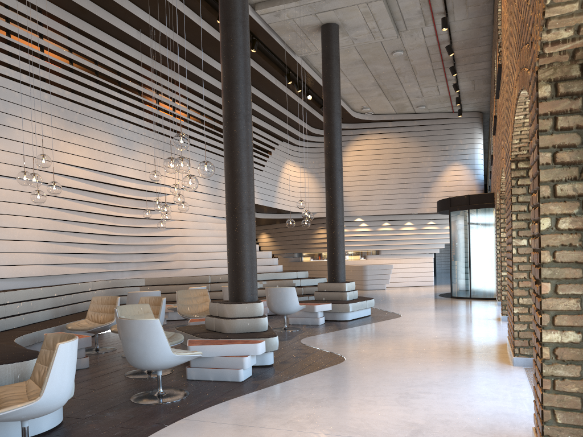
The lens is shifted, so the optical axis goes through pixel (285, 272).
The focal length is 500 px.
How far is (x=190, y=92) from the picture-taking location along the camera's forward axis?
1186 centimetres

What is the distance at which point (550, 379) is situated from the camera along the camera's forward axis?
2.76m

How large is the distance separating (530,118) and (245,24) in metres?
4.32

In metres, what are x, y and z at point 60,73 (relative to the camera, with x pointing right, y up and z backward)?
(-3.63, 3.21, -8.07)

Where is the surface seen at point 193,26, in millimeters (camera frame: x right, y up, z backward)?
(-1781, 4753, -9680)

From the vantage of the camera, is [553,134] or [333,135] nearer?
[553,134]

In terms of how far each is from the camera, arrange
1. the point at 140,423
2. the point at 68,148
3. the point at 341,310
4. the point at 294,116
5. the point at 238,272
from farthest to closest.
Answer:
the point at 294,116, the point at 341,310, the point at 68,148, the point at 238,272, the point at 140,423

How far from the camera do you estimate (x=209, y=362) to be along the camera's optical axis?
5.22 metres

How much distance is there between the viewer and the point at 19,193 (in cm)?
730

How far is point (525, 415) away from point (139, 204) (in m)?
8.37

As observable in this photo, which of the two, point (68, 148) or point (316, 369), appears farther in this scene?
point (68, 148)

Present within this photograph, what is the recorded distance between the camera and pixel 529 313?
5.37 m

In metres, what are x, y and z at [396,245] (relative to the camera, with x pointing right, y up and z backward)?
(4.23, 1.04, -19.14)

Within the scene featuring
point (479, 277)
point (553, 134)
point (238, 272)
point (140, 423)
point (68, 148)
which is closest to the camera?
point (553, 134)

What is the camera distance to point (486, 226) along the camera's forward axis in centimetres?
1305

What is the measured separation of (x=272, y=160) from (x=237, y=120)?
1003cm

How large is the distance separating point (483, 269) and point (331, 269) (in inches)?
198

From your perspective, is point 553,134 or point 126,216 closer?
point 553,134

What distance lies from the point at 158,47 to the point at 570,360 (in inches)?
380

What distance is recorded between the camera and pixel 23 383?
3.52 m

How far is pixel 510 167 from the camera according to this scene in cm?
556

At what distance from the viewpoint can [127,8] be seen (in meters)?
8.60

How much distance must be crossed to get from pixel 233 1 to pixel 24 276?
482cm
